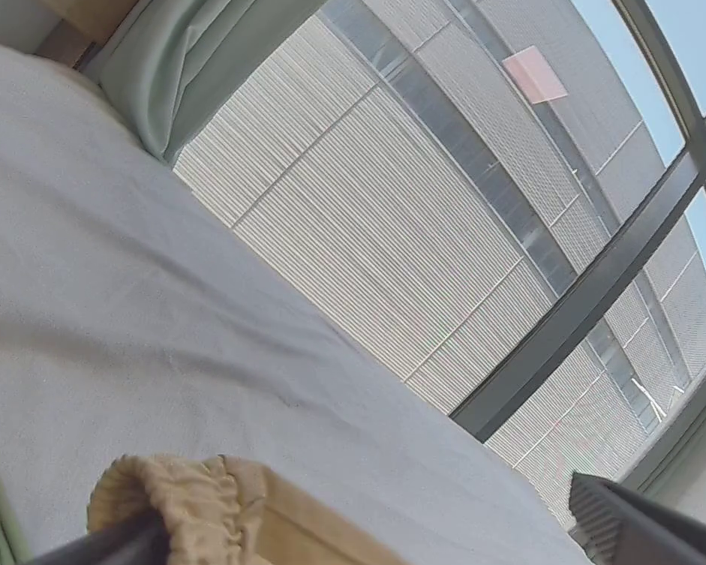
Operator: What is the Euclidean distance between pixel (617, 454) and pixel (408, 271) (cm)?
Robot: 144.5cm.
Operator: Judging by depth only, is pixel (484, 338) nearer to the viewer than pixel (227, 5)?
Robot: No.
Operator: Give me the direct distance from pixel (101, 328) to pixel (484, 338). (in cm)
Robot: 127.1cm.
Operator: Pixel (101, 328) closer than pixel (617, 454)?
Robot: Yes.
